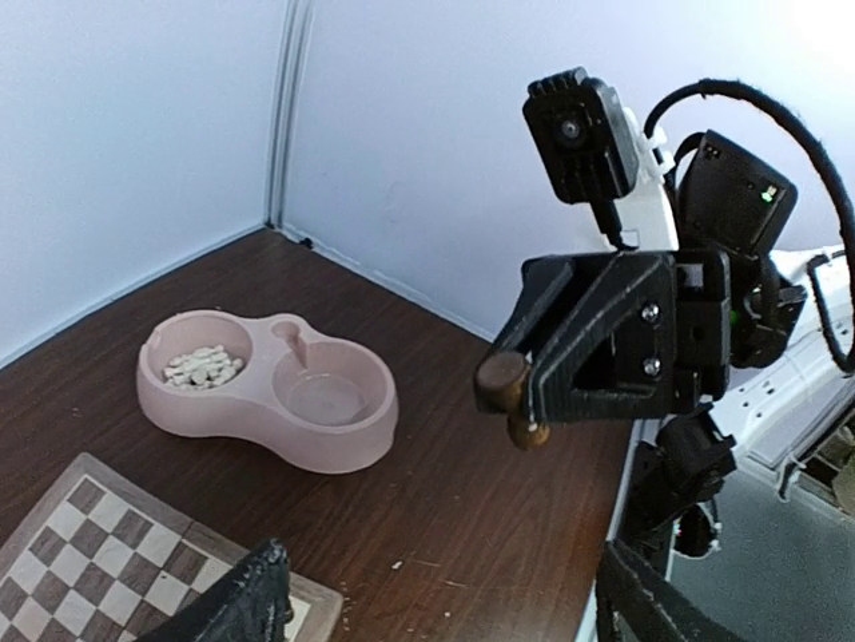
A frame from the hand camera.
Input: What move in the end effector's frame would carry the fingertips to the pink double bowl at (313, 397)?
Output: It's 14.6 cm left, 17.8 cm down and 35.0 cm forward.
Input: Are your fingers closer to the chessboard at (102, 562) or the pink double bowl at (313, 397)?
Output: My pick is the chessboard.
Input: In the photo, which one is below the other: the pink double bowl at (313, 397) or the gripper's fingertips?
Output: In the photo, the gripper's fingertips are below the pink double bowl at (313, 397).
